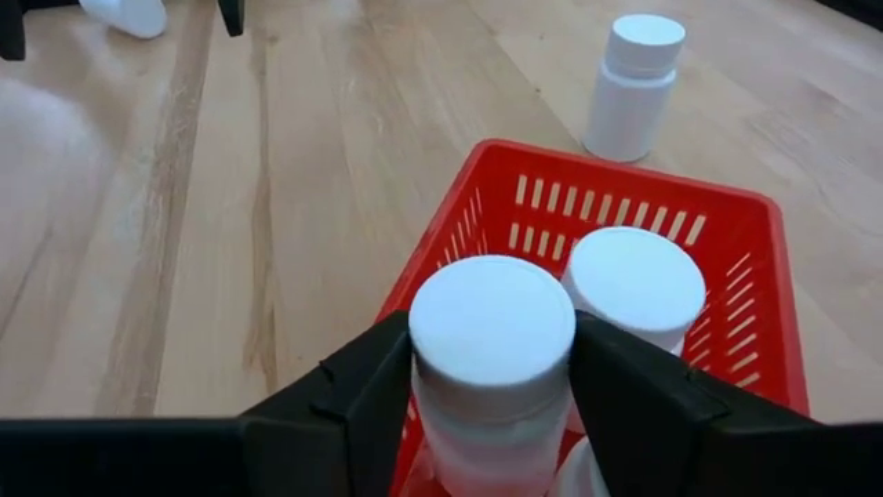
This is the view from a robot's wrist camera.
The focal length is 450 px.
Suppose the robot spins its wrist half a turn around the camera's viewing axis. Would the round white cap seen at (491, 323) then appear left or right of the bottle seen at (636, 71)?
right

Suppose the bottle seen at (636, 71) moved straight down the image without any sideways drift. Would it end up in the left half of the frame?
no

